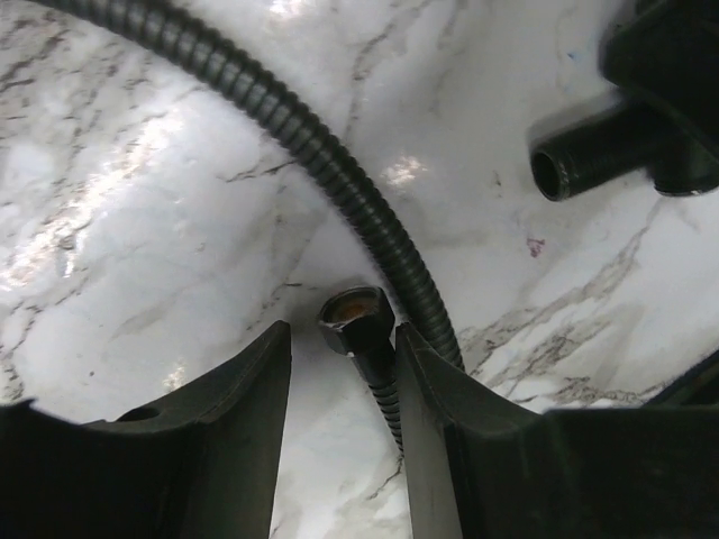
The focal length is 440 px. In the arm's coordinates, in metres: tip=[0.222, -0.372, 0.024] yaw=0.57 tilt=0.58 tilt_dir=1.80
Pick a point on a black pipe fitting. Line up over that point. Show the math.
Black pipe fitting: pixel (355, 320)
Where the gripper would land: (343, 330)
Gap right in the picture ≈ 0.001 m
Gap up in the picture ≈ 0.009 m
Picture right, in the arm's axes = (cos(yaw), sin(yaw)) = (cos(0.57), sin(0.57)) = (0.842, 0.540)
Picture up, in the arm's axes = (-sin(yaw), cos(yaw)) = (-0.540, 0.842)
Move = gap right × picture right + gap up × picture up = 0.001 × (0.842, 0.540) + 0.009 × (-0.540, 0.842) = (-0.004, 0.008) m
New position = tip + move = (0.222, -0.372) + (-0.004, 0.008) = (0.218, -0.364) m
Length of the move = √((-0.004)² + 0.008²) = 0.009 m
Lined up already (within 0.02 m)? 0.009 < 0.02, so yes
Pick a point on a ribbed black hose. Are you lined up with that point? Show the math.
Ribbed black hose: pixel (155, 25)
Where the gripper would land: (343, 330)
Gap right in the picture ≈ -0.047 m
Gap up in the picture ≈ 0.090 m
Picture right, in the arm's axes = (cos(yaw), sin(yaw)) = (cos(0.57), sin(0.57)) = (0.842, 0.540)
Picture up, in the arm's axes = (-sin(yaw), cos(yaw)) = (-0.540, 0.842)
Move = gap right × picture right + gap up × picture up = -0.047 × (0.842, 0.540) + 0.090 × (-0.540, 0.842) = (-0.088, 0.050) m
New position = tip + move = (0.222, -0.372) + (-0.088, 0.050) = (0.134, -0.322) m
Length of the move = √((-0.088)² + 0.050²) = 0.101 m
Lined up (within 0.02 m)? 0.101 ≥ 0.02, so no
